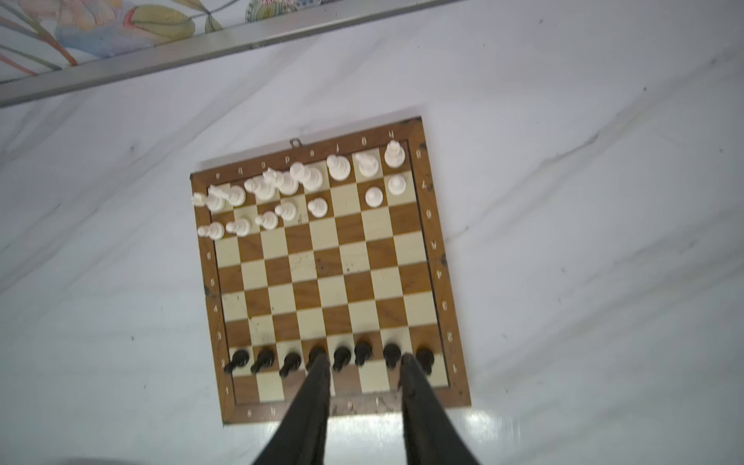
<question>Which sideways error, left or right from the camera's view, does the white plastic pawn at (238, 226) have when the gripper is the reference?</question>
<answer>Left</answer>
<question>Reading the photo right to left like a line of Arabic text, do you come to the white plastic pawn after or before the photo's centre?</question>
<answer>After</answer>
